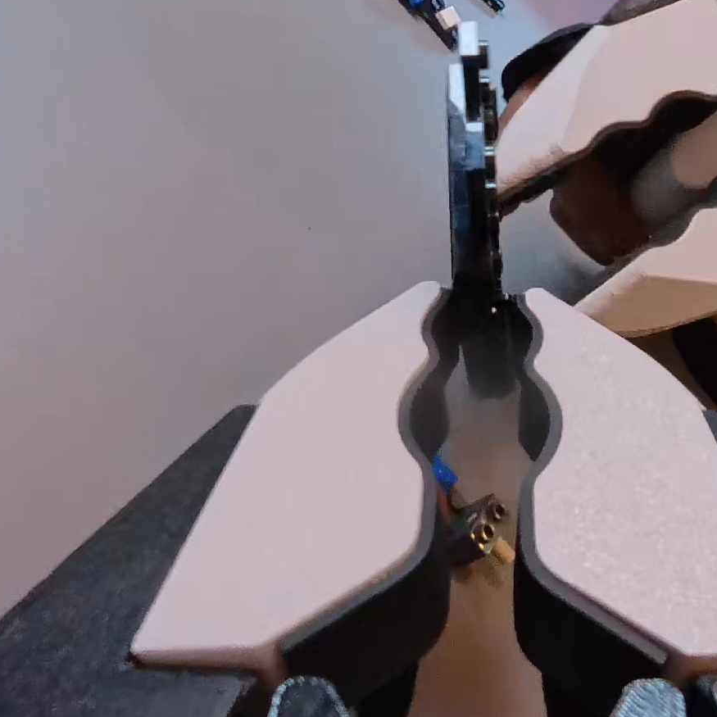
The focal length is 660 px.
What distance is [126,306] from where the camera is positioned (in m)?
0.160

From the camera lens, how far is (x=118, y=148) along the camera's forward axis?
0.179 metres

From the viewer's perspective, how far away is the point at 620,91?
0.459 feet

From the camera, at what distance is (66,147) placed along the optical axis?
17.1 cm

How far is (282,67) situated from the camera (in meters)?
0.232

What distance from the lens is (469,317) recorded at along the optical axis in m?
0.123

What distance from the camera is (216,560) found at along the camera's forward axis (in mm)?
76

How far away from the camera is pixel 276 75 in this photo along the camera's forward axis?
22.8 centimetres
